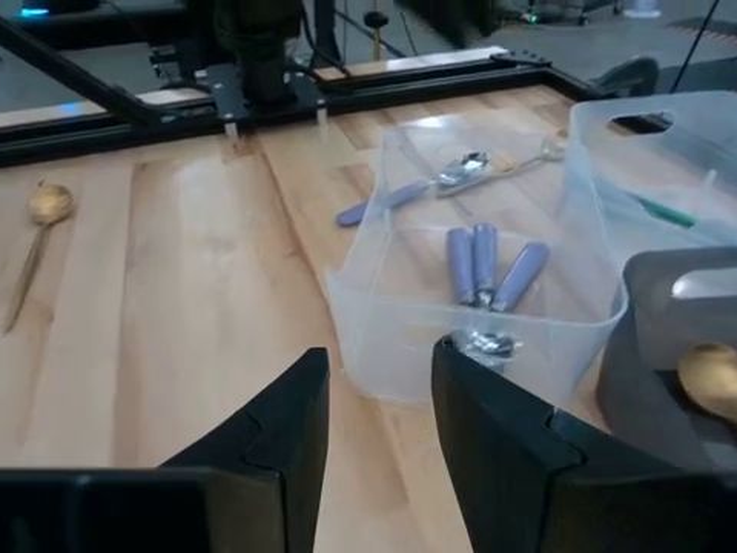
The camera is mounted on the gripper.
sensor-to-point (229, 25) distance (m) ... 0.513
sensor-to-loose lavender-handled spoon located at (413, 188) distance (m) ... 0.458
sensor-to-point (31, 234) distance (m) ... 0.411
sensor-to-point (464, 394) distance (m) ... 0.087
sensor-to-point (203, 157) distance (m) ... 0.519
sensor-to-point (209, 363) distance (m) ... 0.301
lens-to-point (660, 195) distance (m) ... 0.447
